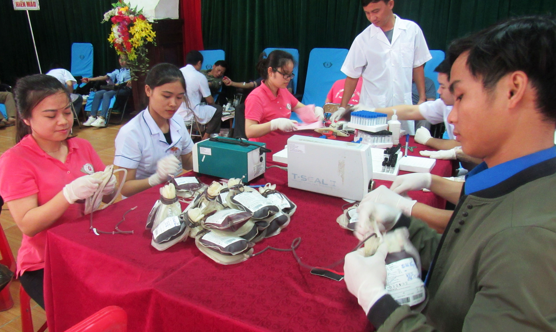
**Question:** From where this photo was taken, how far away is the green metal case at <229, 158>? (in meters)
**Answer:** 1.694m

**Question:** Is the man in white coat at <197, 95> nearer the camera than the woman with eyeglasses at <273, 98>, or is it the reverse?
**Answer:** the woman with eyeglasses

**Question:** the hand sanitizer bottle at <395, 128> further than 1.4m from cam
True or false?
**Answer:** true

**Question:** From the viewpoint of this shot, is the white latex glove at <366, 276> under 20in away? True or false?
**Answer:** false

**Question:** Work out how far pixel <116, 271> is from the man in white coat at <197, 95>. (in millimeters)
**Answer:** 3189mm

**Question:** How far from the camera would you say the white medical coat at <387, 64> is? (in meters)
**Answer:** 2.882m

